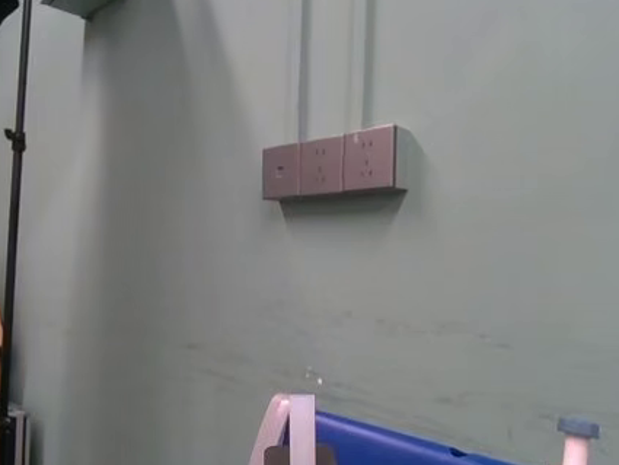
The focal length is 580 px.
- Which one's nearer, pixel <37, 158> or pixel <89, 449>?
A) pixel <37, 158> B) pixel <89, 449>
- B
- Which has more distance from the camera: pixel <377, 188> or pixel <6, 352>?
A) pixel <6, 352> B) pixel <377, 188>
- A
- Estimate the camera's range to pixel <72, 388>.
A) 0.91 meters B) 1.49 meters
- B
